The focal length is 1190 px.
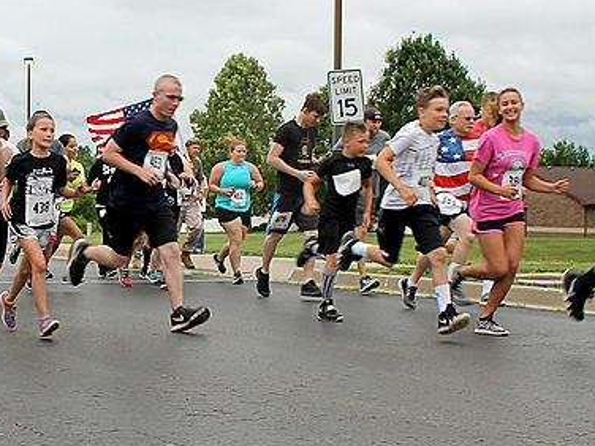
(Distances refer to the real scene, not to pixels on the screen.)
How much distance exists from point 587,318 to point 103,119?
889 cm

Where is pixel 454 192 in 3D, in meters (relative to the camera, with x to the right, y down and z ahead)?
(1.49, -0.30, 11.82)

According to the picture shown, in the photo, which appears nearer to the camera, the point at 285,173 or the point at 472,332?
the point at 472,332

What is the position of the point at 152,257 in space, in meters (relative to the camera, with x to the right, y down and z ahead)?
(-2.05, 0.48, 16.84)

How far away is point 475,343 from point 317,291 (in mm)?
4581

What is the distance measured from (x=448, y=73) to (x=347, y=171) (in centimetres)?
6276

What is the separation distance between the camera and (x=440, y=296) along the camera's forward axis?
983cm

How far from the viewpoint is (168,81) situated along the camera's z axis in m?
9.33

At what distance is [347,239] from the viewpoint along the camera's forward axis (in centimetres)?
1145

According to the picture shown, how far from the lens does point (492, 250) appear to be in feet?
30.9

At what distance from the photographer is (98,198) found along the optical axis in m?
10.5

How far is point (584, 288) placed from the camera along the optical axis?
9078 mm

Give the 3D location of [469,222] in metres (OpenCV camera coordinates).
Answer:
(1.56, -0.01, 11.39)

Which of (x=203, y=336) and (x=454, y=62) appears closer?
(x=203, y=336)

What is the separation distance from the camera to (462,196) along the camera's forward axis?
11.9 metres

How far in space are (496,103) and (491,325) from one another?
1.86 metres

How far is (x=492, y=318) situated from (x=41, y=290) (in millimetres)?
3660

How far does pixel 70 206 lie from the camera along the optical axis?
17.2 m

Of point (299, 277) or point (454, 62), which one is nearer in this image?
point (299, 277)

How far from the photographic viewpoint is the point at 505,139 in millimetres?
9447

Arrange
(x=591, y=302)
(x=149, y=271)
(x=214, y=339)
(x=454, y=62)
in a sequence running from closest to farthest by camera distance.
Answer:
(x=214, y=339) → (x=591, y=302) → (x=149, y=271) → (x=454, y=62)

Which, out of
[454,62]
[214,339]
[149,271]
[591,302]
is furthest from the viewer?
[454,62]

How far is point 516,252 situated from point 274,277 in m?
7.68
